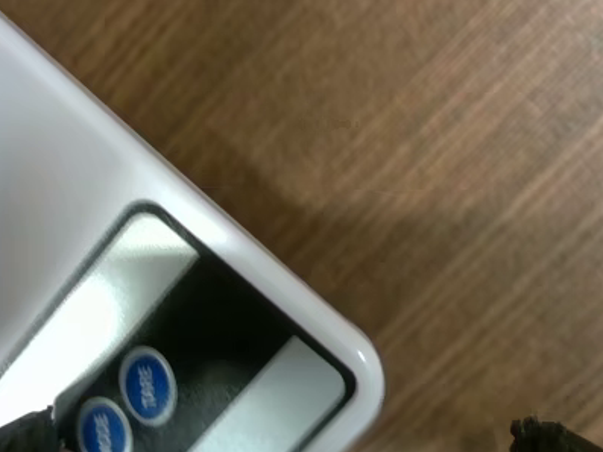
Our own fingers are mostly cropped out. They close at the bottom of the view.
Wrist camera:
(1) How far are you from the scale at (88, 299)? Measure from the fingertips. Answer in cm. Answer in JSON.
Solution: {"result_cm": 4.9}
